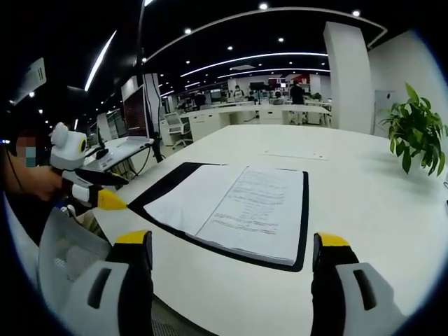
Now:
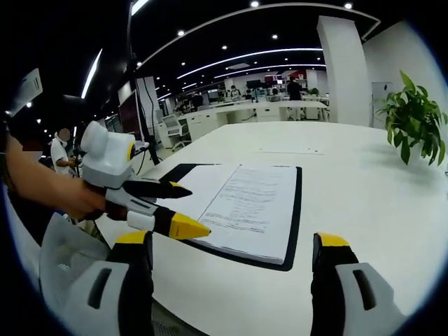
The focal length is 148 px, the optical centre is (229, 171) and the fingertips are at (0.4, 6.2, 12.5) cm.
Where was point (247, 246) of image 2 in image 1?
[258, 247]
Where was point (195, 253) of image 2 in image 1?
[203, 253]
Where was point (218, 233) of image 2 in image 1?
[228, 234]
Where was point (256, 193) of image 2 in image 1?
[265, 195]
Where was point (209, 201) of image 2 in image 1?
[218, 202]
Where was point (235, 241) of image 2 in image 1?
[246, 243]
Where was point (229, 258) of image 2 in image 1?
[238, 259]
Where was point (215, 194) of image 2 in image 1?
[223, 195]
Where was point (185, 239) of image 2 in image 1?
[194, 239]
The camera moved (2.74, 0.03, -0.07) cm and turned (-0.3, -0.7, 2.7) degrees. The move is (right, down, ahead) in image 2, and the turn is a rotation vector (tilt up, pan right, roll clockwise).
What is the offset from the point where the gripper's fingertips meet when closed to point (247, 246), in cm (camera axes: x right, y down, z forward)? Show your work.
Match in image 1: (258, 247)
Lens distortion: too large to triangulate
Depth by eye: about 21.8 cm
Right of the camera: about 2.9 cm
Down from the camera: about 12.1 cm
Offset = (right, down, depth) - fingertips = (2.9, 12.1, 21.8) - (0.4, 6.2, 12.5) = (2.5, 5.9, 9.3) cm
Between the fingers? no
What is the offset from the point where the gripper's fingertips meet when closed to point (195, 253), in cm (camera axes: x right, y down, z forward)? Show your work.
Match in image 1: (203, 253)
Lens distortion: too large to triangulate
Depth by eye: about 23.3 cm
Right of the camera: about -6.1 cm
Down from the camera: about 14.6 cm
Offset = (right, down, depth) - fingertips = (-6.1, 14.6, 23.3) - (0.4, 6.2, 12.5) = (-6.5, 8.4, 10.8) cm
Between the fingers? no
